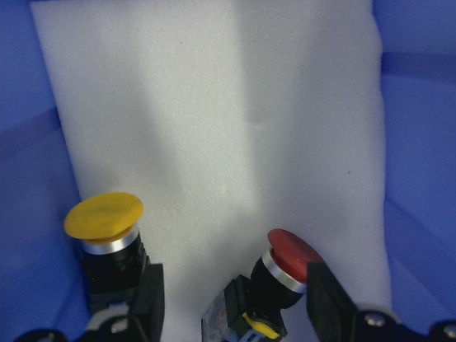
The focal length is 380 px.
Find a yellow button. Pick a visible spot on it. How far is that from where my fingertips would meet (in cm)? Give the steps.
Where the fingertips would meet: pixel (234, 282), depth ≈ 16.0 cm
Yellow button: pixel (101, 217), depth ≈ 18.6 cm
Forward = object depth − fingertip depth = 18.6 − 16.0 = 2.6 cm
Right of the fingertips ≈ -6.3 cm
Down from the fingertips ≈ -2.2 cm
Total distance = √(forward² + right² + down²) = √(2.6² + (-6.3)² + (-2.2)²) = 7.2 cm
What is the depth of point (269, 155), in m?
0.21
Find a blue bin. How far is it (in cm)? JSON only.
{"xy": [11, 282], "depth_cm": 14.1}
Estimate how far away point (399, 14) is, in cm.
18.1
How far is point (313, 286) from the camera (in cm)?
14.4
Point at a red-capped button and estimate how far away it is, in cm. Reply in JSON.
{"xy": [291, 253], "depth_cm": 20.1}
